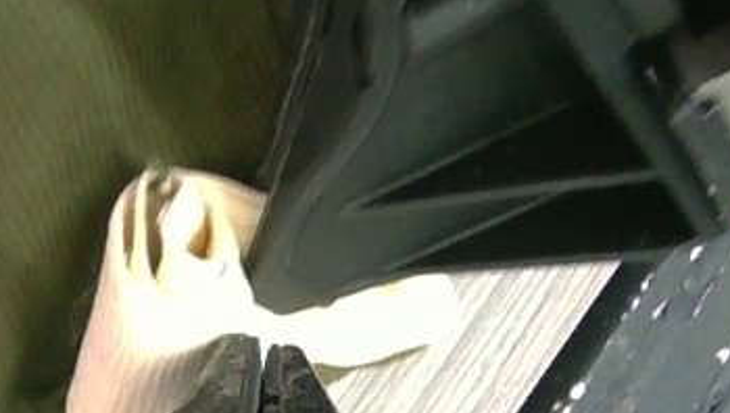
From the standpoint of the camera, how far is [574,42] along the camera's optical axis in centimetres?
9.4

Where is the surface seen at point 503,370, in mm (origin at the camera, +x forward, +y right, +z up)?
(220, 33, -40)

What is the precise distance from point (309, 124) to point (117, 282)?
0.039m

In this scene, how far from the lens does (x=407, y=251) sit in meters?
0.157

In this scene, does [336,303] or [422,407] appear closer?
[336,303]

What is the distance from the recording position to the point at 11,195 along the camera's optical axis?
0.145m

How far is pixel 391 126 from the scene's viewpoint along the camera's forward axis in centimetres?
12.5

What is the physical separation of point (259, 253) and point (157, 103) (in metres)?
0.033

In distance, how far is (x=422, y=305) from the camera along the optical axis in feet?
0.610

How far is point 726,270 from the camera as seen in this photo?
0.261 metres

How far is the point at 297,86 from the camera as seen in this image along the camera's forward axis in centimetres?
13.8

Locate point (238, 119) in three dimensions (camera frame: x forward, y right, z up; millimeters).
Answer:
(168, -24, 16)

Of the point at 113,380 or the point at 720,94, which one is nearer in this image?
the point at 720,94

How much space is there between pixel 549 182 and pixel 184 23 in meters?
0.072

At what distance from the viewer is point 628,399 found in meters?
0.242

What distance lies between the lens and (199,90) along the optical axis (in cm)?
16.3

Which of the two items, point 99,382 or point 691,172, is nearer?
point 691,172

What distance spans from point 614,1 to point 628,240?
60mm

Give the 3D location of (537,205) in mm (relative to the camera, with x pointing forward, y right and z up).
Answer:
(152, 28, 0)

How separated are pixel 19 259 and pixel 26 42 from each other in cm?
3.6

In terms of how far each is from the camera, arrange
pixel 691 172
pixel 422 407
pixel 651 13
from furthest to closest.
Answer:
pixel 422 407
pixel 691 172
pixel 651 13

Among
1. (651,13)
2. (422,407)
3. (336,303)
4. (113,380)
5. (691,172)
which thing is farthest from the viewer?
(422,407)

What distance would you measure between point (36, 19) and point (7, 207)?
0.031m
